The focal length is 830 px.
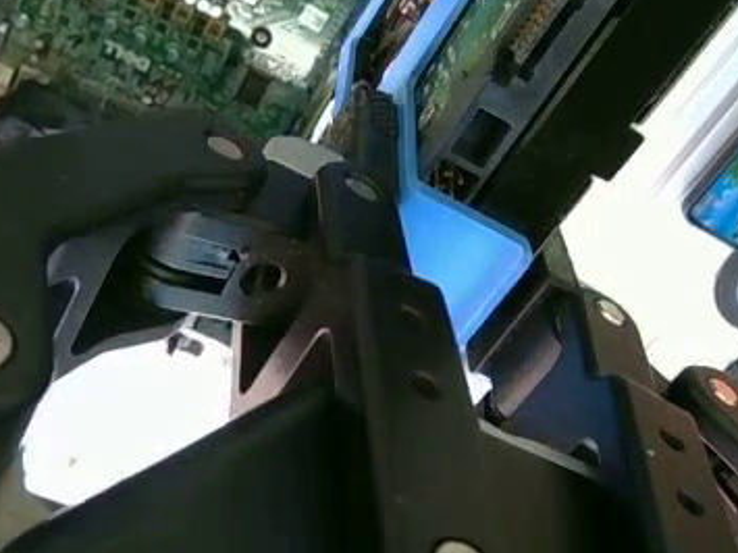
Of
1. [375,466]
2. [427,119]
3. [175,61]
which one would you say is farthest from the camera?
[175,61]

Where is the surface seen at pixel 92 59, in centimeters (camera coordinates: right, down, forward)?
(-15.3, -12.1, 45.2)

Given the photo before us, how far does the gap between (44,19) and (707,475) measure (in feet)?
1.44

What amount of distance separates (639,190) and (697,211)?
0.120 ft

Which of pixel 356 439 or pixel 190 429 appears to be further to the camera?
pixel 190 429

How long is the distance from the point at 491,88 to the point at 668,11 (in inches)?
1.07

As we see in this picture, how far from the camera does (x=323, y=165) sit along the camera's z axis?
0.389 ft

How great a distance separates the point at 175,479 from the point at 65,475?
0.66 meters

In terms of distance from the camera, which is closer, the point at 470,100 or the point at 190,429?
the point at 470,100

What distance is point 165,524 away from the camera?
0.07m

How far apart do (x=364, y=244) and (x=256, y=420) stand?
0.03 meters

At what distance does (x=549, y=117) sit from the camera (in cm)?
12.2

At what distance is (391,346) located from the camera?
0.279ft

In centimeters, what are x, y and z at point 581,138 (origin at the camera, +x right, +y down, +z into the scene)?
(3.2, -2.1, 12.3)

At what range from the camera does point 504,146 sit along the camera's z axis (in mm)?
126

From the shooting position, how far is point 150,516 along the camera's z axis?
65mm

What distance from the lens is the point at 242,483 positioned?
7.1 cm

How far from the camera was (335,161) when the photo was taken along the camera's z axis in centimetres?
12.6

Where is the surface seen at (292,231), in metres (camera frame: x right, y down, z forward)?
(-0.010, -0.006, 0.109)

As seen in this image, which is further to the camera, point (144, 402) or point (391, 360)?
point (144, 402)

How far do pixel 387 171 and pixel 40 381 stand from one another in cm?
7.1

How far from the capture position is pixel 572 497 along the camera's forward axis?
0.287 ft

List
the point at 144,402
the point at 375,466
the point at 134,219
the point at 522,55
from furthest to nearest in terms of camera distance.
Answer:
the point at 144,402 > the point at 522,55 > the point at 134,219 > the point at 375,466
